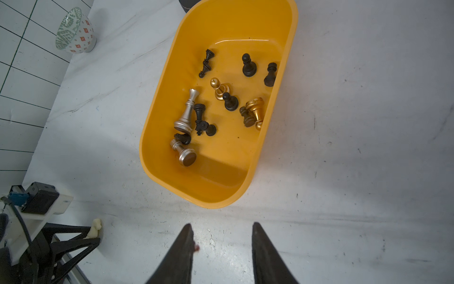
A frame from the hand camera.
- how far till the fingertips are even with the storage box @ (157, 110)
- 0.162 m.
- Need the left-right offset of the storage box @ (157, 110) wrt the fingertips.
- Left by 0.093 m.
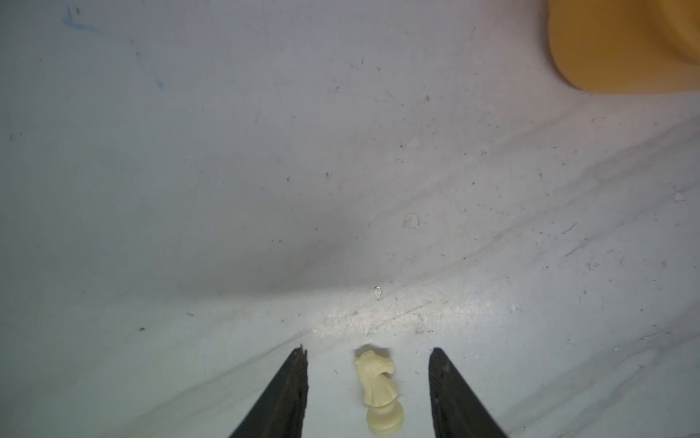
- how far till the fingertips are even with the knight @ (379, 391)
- 0.030 m.
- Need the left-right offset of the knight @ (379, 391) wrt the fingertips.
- Right by 0.012 m.
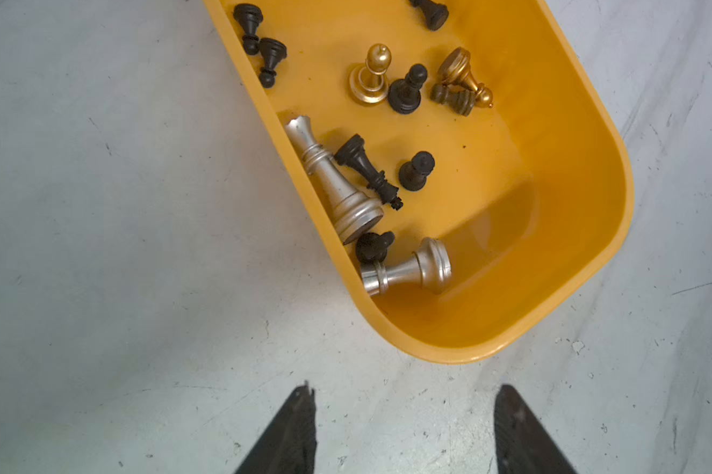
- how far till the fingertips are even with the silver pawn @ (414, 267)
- 0.089 m.
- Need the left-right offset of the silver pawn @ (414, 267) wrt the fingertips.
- Right by 0.011 m.
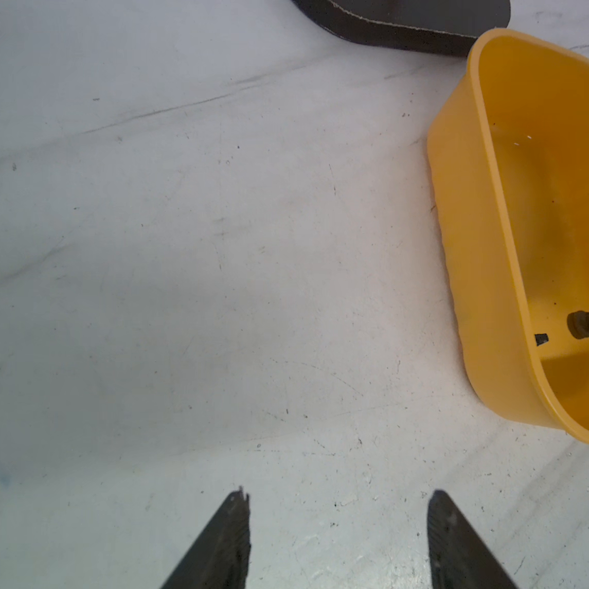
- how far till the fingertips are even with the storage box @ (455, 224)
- 0.158 m.
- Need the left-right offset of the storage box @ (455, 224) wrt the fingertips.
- Right by 0.082 m.
